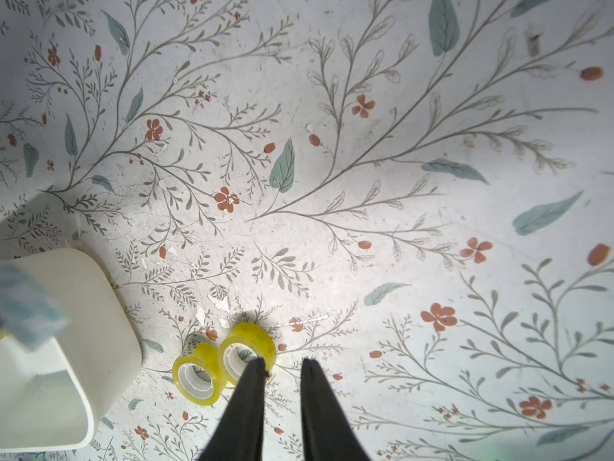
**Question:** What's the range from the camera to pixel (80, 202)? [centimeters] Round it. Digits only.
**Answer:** 22

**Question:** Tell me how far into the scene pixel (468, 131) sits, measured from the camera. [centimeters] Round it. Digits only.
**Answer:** 15

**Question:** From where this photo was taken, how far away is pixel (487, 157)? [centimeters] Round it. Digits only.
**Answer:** 15

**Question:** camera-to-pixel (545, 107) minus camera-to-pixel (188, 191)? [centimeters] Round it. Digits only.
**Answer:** -6

